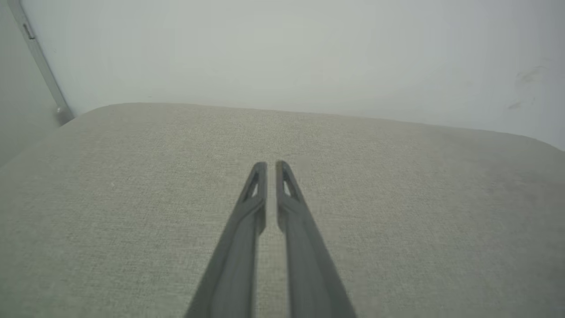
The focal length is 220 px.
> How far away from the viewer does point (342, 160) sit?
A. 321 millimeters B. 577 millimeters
A. 321 millimeters
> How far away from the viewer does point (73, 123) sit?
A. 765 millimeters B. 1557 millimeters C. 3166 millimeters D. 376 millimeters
D. 376 millimeters
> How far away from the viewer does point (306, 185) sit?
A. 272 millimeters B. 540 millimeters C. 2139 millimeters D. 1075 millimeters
A. 272 millimeters
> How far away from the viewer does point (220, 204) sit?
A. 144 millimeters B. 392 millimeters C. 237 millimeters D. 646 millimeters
C. 237 millimeters
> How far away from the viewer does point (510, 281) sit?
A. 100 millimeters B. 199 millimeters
B. 199 millimeters
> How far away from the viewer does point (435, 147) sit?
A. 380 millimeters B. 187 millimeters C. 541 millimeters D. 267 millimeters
A. 380 millimeters
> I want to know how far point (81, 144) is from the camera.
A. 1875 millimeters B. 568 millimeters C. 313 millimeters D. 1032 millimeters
C. 313 millimeters
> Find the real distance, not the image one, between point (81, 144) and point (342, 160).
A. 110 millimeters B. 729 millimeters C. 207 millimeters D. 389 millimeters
D. 389 millimeters
